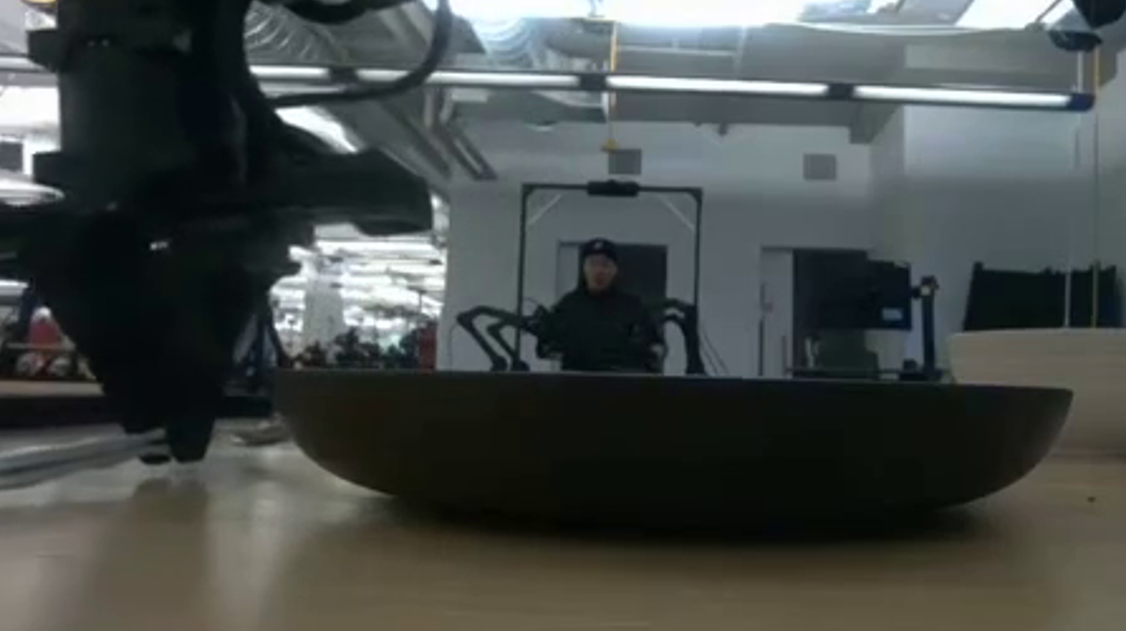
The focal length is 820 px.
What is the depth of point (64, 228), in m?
0.277
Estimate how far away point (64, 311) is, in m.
0.272
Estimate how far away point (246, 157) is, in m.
0.306
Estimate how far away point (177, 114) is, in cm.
27.9
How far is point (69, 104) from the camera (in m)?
0.275
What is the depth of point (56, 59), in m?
0.273
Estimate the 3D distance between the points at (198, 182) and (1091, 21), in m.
0.433
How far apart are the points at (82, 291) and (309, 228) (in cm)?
9.9
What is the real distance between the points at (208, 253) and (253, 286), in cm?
4.5
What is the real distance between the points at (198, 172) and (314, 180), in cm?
5.0
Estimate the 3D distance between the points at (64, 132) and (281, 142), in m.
0.078
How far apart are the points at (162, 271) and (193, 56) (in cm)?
7.6
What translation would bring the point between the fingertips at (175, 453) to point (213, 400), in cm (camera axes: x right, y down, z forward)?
1.0, -1.8, 0.6
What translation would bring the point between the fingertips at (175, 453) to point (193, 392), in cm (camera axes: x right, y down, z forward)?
1.0, -2.2, -0.7
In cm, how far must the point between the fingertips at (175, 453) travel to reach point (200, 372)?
3.2
